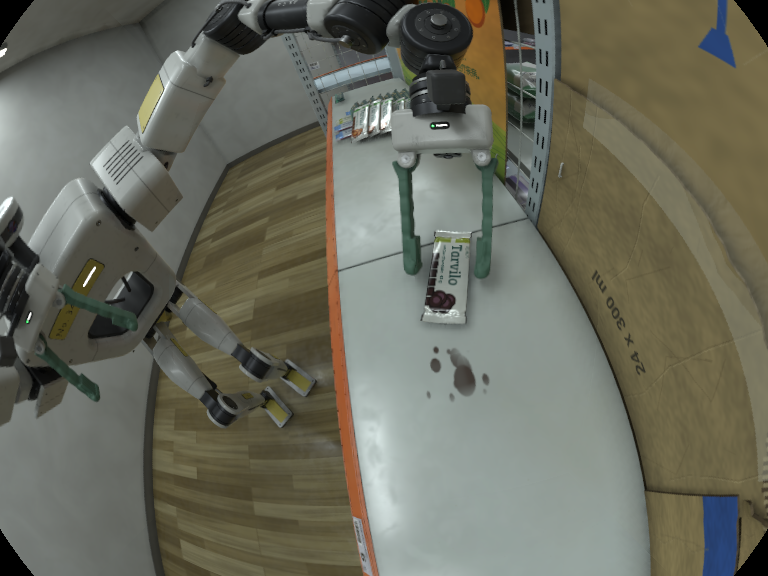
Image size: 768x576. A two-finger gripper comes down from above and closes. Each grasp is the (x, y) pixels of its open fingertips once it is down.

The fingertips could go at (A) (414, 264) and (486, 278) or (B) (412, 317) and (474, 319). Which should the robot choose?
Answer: A

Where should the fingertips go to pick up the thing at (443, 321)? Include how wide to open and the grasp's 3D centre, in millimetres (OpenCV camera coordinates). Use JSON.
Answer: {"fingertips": [[421, 272], [478, 275]], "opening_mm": 67, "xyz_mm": [77, -17, 314]}

